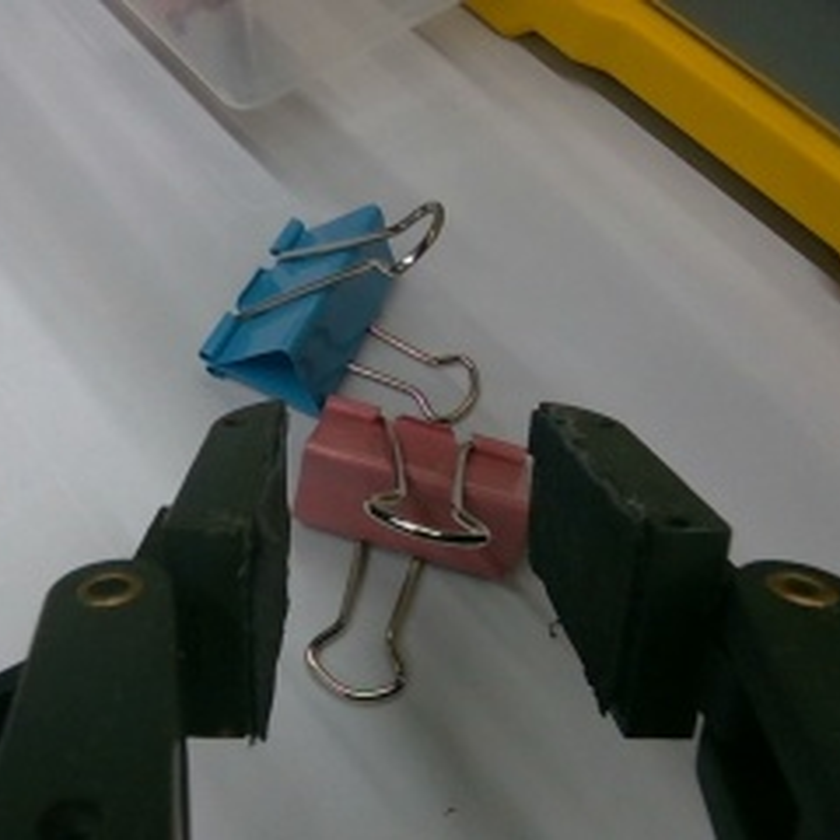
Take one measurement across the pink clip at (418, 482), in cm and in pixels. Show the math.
True size ≈ 2.4 cm
Edge pixels: (400, 549), (435, 425)
Size in pixels = √((435 − 400)² + (549 − 425)²) = 129 px
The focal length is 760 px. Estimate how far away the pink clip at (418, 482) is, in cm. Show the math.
Depth = focal length × true size / size in pixels = 760 × 2.4 / 129 = 14.1 cm
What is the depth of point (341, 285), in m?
0.152
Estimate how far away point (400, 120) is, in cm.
20.3
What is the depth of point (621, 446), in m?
0.089
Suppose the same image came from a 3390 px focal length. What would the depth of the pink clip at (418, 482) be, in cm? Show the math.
Depth = focal length × true size / size in pixels = 3390 × 2.4 / 129 = 63.1 cm
